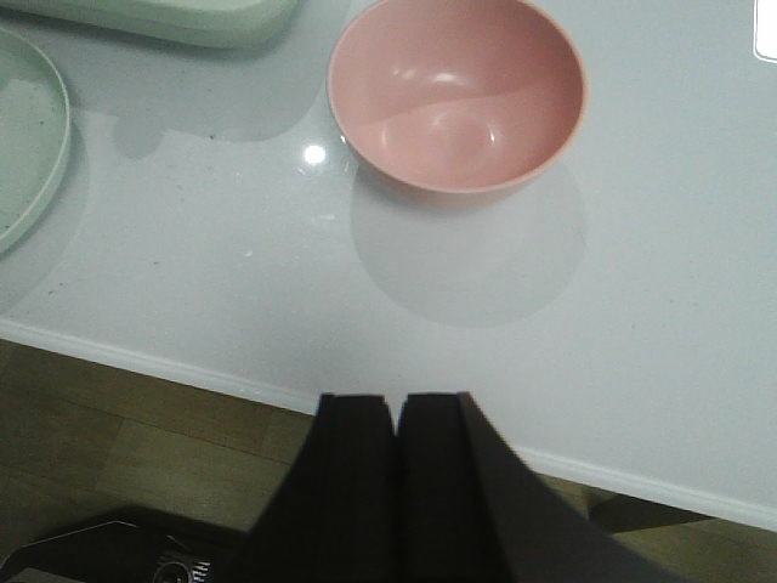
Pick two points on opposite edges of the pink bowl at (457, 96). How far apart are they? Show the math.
Physical span ≈ 13.0 cm
Edge pixels: (329, 97), (584, 97)
Apparent span = 584 - 329 = 255 px
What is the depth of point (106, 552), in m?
0.90
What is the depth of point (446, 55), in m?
0.35
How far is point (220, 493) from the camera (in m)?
1.04
